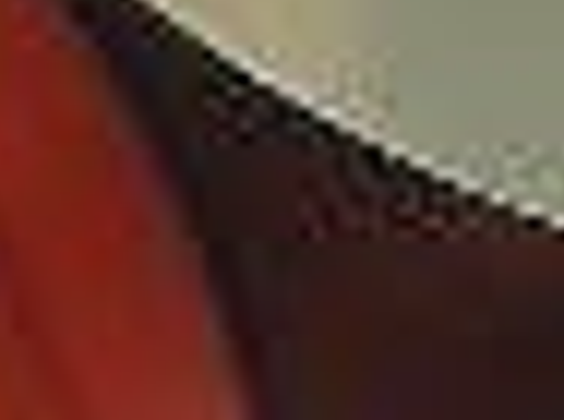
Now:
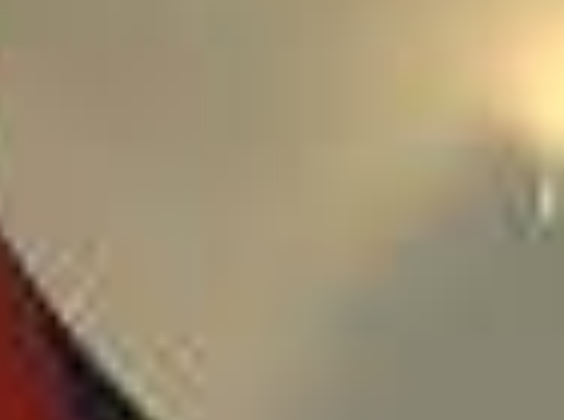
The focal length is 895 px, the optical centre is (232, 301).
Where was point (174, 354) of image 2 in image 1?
out of view
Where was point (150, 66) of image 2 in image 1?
out of view
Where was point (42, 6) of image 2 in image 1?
out of view
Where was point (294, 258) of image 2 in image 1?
out of view
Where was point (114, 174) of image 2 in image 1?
out of view
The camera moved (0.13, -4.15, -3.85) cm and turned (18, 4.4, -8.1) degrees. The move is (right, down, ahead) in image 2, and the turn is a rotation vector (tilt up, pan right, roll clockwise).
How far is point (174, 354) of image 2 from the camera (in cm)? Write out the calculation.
Match in image 1: out of view, so can't triangulate
Depth by eye ≈ 35.8 cm
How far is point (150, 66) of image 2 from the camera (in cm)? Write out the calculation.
Match in image 1: out of view, so can't triangulate
Depth by eye ≈ 35.5 cm
